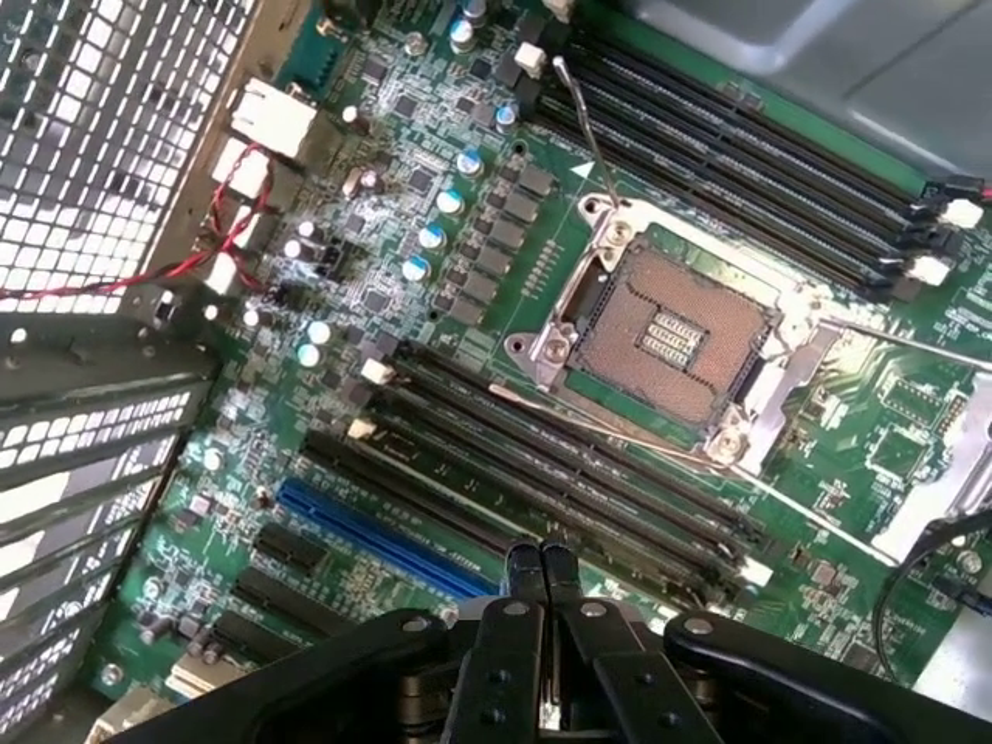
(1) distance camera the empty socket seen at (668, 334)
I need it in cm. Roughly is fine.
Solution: About 22 cm.
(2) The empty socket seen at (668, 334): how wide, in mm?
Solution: About 57 mm.
